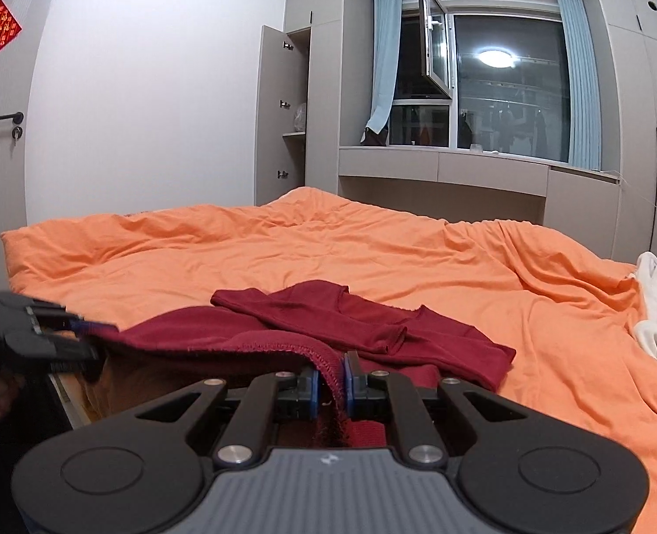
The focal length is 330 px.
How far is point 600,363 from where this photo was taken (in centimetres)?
35.6

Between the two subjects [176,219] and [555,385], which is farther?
[176,219]

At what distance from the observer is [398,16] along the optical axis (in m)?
2.061

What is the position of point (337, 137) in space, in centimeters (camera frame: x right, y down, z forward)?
(5.8, -89.2, 212.4)

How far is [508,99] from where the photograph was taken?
215.4 centimetres

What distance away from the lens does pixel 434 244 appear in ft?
3.387

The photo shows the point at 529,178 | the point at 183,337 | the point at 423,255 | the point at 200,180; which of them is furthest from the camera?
the point at 200,180

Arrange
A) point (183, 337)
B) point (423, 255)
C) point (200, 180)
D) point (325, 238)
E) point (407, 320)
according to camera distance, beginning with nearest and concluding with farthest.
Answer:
point (183, 337)
point (407, 320)
point (423, 255)
point (325, 238)
point (200, 180)

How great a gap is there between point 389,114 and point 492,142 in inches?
36.04

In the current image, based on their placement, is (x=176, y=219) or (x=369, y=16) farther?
(x=369, y=16)

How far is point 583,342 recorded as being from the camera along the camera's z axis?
0.424 meters

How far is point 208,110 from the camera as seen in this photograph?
1825mm

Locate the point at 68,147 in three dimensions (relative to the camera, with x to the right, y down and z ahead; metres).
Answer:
(-1.300, -0.620, 1.159)

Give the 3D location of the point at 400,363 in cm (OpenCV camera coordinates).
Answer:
(9.6, 12.6, 41.0)

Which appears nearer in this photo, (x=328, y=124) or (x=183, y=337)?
(x=183, y=337)

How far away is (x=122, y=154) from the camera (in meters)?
1.432

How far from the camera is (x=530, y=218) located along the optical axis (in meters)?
1.702

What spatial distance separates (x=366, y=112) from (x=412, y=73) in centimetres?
55.4

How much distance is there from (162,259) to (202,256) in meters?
0.138

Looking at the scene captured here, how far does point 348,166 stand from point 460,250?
134.5 centimetres

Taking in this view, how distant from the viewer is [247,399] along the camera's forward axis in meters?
0.078

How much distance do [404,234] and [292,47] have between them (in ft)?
6.862

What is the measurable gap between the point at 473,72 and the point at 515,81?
37.8cm
